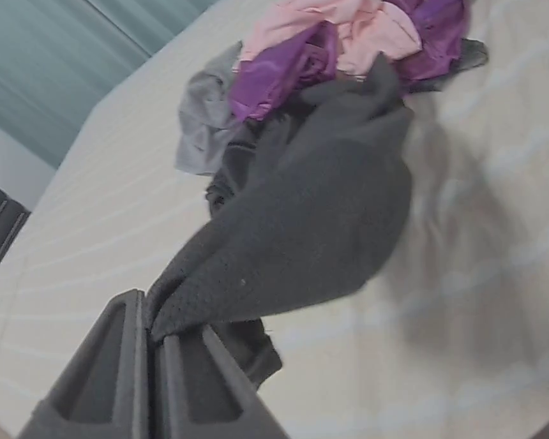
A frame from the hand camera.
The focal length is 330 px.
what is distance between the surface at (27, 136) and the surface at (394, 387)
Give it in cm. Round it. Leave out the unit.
293
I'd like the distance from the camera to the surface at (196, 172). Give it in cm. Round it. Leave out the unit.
51
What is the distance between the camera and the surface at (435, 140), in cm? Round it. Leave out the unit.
32
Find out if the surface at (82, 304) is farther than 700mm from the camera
No.
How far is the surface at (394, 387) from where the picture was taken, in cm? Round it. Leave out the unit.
24
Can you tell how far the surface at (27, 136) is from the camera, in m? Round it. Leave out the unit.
2.15
